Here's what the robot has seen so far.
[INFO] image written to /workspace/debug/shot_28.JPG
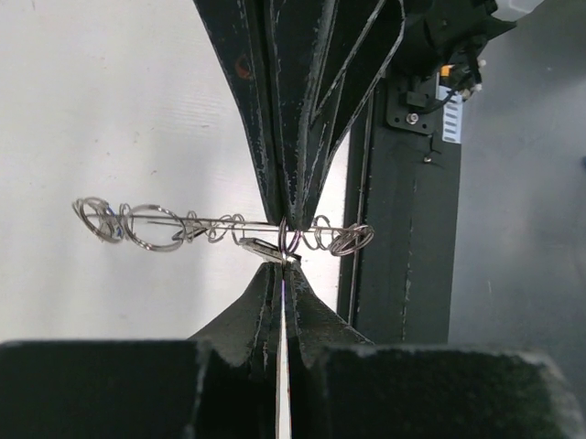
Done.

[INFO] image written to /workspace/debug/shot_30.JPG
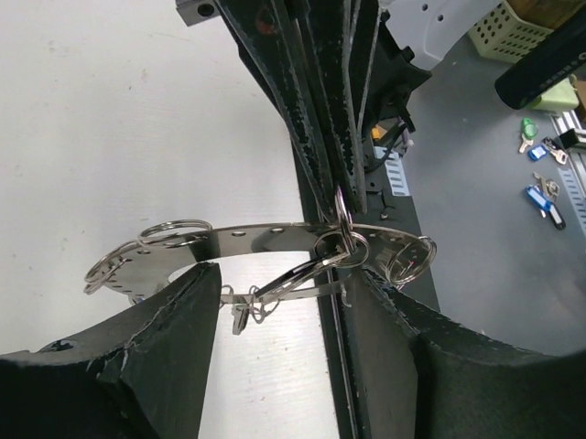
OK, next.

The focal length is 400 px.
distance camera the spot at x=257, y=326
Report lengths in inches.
around 14.9 inches
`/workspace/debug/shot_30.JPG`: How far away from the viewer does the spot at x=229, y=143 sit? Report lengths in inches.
around 17.6 inches
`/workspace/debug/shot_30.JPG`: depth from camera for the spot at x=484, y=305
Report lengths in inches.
around 19.6 inches
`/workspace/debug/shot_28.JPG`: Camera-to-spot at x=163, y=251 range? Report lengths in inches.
around 15.9 inches
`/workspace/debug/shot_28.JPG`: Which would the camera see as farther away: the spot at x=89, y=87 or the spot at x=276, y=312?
the spot at x=89, y=87
